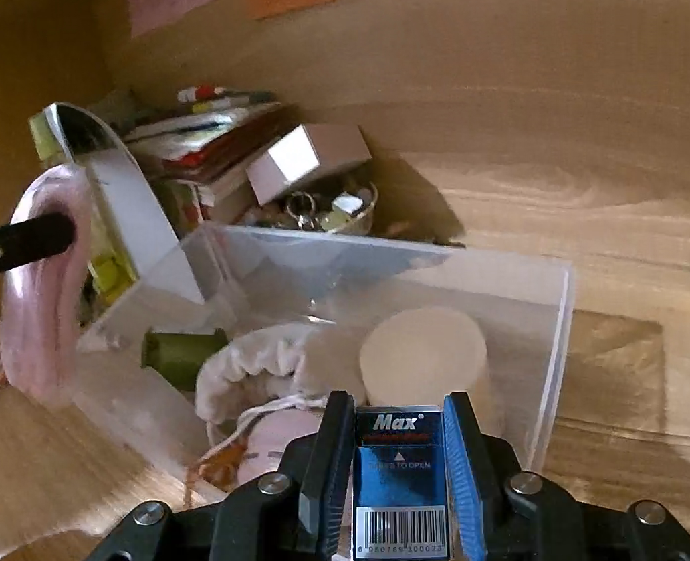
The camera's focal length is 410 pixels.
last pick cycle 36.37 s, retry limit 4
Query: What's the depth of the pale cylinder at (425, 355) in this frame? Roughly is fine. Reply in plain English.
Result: Measured from the camera, the pale cylinder at (425, 355) is 161 mm away.
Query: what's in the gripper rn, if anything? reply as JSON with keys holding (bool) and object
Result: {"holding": true, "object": "small blue Max box"}
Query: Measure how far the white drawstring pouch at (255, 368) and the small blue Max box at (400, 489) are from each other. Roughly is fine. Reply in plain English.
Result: A straight line from the white drawstring pouch at (255, 368) to the small blue Max box at (400, 489) would be 87 mm long.
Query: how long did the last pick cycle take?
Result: The last pick cycle took 36.37 s.
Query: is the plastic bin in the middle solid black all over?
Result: No, it's clear.
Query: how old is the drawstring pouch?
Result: Can't tell its age from a photo.
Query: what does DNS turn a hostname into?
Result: An IP address
